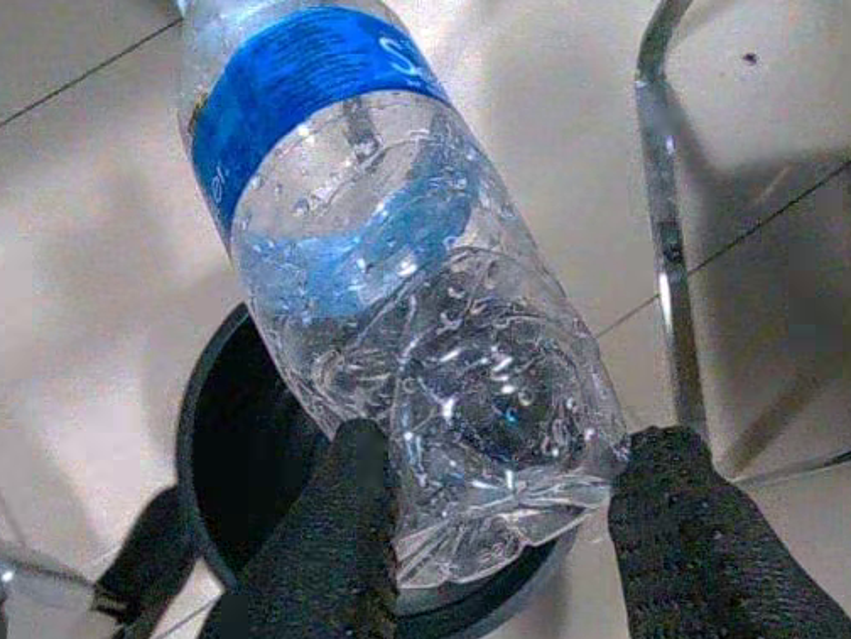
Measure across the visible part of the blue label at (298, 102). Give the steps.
Real size ≈ 5.7 cm
Edges: (195, 168), (406, 34)
Apparent size = √((406 − 195)² + (168 − 34)²) = 250 px
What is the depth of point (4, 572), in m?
0.380
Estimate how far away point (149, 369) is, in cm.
63.6
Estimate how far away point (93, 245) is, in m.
0.662
